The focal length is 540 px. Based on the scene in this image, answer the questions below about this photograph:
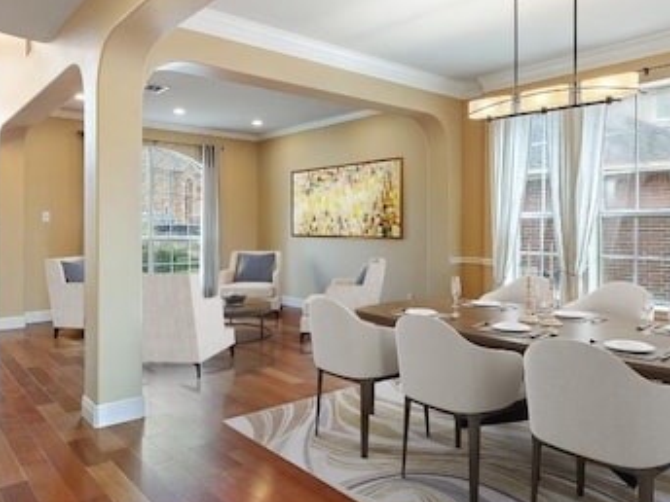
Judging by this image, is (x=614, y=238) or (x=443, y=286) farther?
(x=443, y=286)

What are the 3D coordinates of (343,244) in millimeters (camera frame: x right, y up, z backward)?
(117, 111, -7514)

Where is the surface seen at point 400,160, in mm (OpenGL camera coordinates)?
(796, 1123, -6609)

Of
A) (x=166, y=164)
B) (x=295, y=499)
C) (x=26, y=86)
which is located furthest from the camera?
(x=166, y=164)

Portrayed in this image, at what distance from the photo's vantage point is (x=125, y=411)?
350 centimetres

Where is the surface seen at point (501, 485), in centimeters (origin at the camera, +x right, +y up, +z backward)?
(80, -112, -268)

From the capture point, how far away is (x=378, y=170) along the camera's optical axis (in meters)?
6.87

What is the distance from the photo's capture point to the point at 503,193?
527 cm

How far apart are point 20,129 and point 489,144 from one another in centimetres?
523

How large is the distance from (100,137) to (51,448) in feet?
5.99

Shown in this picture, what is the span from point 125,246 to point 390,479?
6.88 feet

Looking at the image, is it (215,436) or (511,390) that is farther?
(215,436)

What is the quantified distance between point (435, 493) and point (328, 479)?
0.52m

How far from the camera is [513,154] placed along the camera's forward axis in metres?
5.18

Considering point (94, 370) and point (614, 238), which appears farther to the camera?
point (614, 238)

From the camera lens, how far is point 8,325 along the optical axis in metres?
6.36

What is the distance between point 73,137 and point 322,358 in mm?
5567

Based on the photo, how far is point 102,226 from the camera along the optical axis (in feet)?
11.0

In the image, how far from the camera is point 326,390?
4171 mm

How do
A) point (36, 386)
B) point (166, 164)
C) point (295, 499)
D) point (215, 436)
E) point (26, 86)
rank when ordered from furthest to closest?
point (166, 164)
point (26, 86)
point (36, 386)
point (215, 436)
point (295, 499)

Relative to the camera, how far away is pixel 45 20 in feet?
12.2

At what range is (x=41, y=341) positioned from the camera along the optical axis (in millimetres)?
5716

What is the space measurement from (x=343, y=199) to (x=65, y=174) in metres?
3.68
